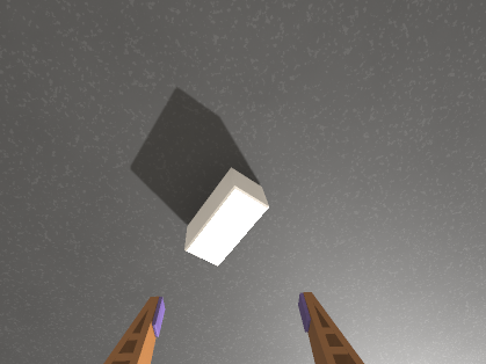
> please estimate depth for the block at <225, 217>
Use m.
Roughly 0.205m.
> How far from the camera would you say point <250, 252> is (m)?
Roughly 0.268m.
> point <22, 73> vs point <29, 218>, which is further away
Point <29, 218>.
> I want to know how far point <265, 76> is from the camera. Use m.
Roughly 0.202m.
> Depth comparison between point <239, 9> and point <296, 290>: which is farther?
Point <296, 290>.
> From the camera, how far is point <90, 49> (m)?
Roughly 0.183m.
